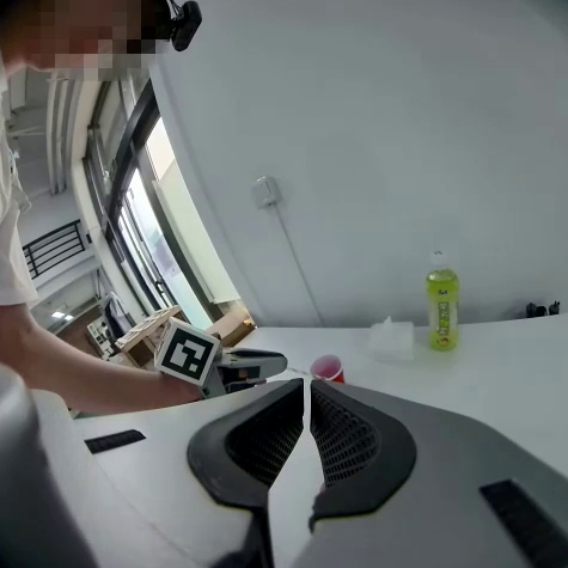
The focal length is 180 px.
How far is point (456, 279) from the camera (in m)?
0.274
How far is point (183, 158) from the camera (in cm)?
59.3
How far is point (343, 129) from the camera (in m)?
0.389
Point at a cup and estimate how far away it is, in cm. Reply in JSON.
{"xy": [328, 366], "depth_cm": 36.5}
